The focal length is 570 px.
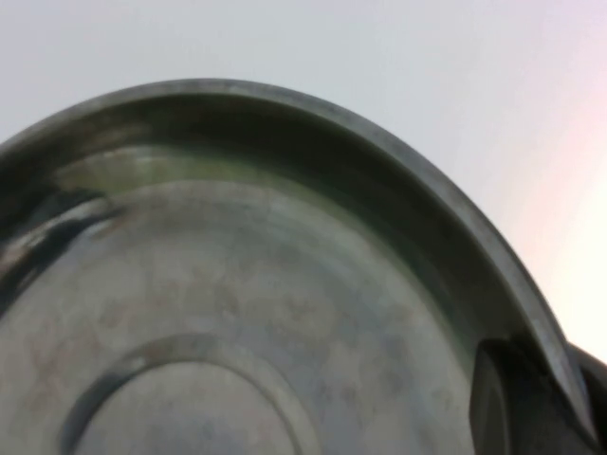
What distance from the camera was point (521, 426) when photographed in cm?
8.1

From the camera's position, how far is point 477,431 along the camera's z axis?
0.111m

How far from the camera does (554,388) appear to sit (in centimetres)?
9.1

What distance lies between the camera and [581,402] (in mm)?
92

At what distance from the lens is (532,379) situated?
0.092 meters

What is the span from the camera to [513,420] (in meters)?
0.083

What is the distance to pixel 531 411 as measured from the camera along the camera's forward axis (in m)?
0.084

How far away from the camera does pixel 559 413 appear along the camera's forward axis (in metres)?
0.083

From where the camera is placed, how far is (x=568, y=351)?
103 millimetres
